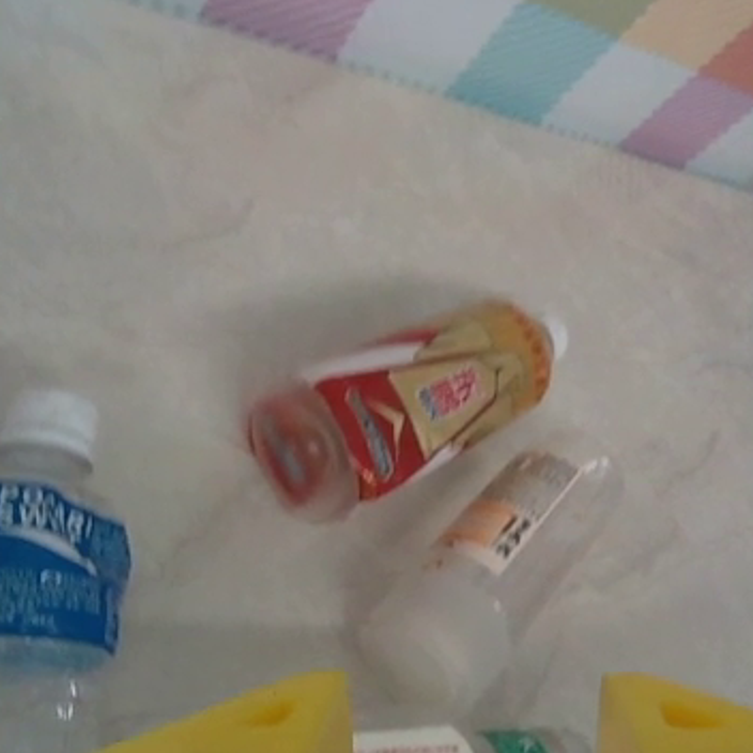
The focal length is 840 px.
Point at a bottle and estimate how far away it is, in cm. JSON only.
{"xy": [375, 418], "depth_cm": 34.1}
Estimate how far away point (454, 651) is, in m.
0.33
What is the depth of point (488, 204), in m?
0.55
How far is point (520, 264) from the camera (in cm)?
54.1
